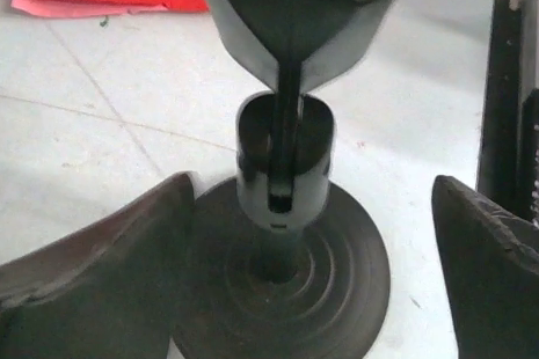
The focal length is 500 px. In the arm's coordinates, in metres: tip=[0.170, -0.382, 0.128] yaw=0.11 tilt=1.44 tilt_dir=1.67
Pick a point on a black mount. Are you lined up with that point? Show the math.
Black mount: pixel (288, 299)
Going straight down, the gripper lands at: (315, 187)
Gap right in the image ~ -0.003 m
Gap up in the image ~ -0.010 m
Image right, in the arm's axes = (cos(yaw), sin(yaw)) = (cos(0.11), sin(0.11)) = (0.994, 0.110)
Image up, in the arm's axes = (-sin(yaw), cos(yaw)) = (-0.110, 0.994)
Move = gap right * image right + gap up * image up = -0.003 * (0.994, 0.110) + (-0.010) * (-0.110, 0.994) = (-0.002, -0.010) m
Goal = tip + move = (0.170, -0.382) + (-0.002, -0.010) = (0.168, -0.392) m
Distance to move = sqrt((-0.002)**2 + (-0.010)**2) = 0.010 m
Lined up (within 0.02 m)? 0.010 < 0.02, so yes
